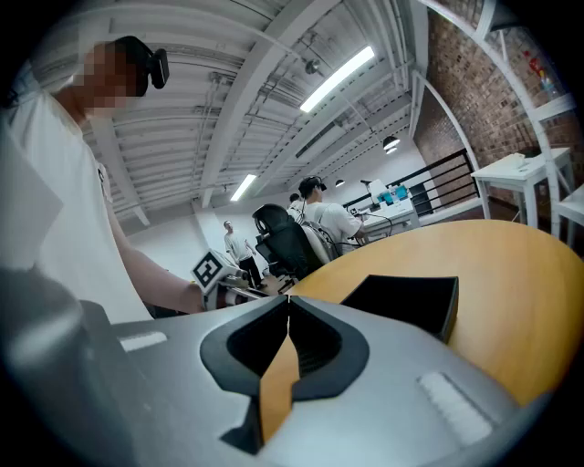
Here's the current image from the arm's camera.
Input: I need to know: is point x=305, y=182 nearer the camera than point x=222, y=264 is?
Output: No.
Input: Depth reading at point x=219, y=306? Measure in cm.
Output: Around 20.3 cm.
Input: Need the farther of point x=216, y=335 and point x=213, y=299 from the camera.
Output: Point x=213, y=299 sits farther back.
Input: the depth at point x=211, y=304? Measure in cm.
Output: Maybe 19.7 cm.
Input: how far away is point x=221, y=305 from the camera in this shot
Measure in cm.
Output: It's roughly 20.7 cm from the lens.
Input: how far is point x=211, y=304 from point x=219, y=306 in real life
Measure in cm.
Output: Close to 1.4 cm.
